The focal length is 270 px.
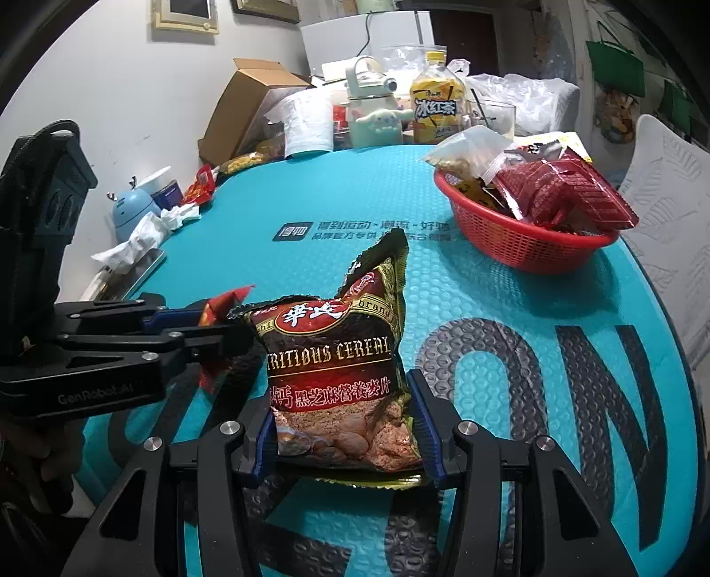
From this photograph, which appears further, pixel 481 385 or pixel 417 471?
pixel 481 385

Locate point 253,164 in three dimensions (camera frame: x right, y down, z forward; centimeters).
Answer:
(-19.4, -28.3, 48.1)

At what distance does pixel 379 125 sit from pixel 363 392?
1.418 ft

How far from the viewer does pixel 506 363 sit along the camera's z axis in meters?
0.14

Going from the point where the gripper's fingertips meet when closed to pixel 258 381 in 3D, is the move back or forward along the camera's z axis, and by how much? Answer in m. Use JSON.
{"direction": "forward", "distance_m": 0.039}

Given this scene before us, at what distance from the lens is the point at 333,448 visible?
80 millimetres

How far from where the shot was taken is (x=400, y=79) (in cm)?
37.6

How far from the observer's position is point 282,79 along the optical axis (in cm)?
45.5

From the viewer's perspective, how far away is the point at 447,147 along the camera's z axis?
194 mm

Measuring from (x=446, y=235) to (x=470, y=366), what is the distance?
0.449ft

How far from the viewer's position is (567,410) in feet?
0.37

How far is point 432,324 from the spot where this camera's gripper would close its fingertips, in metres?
0.07

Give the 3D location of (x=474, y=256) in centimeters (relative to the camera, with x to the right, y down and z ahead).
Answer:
(10.8, -4.1, 21.5)

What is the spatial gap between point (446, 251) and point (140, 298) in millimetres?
346

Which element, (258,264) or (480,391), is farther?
(258,264)

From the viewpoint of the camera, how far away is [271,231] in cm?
29.9

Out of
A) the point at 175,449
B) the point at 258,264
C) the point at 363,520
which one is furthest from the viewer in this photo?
the point at 258,264

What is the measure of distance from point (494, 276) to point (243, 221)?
302 mm

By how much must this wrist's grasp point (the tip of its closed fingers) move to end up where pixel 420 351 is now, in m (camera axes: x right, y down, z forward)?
(0.043, -0.007, 0.035)

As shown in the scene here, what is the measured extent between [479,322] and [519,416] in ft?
0.23

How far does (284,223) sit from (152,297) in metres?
0.18

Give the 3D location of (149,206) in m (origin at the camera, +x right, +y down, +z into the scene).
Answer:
(-0.328, -0.160, 0.342)

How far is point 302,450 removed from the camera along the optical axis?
81 mm

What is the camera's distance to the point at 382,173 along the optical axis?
13.60 inches

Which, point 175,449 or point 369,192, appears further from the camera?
point 369,192

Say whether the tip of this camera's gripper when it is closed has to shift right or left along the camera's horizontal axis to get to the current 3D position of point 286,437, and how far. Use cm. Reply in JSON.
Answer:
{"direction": "left", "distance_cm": 2.2}

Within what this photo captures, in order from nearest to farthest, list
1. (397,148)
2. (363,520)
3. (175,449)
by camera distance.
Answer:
(175,449) < (363,520) < (397,148)
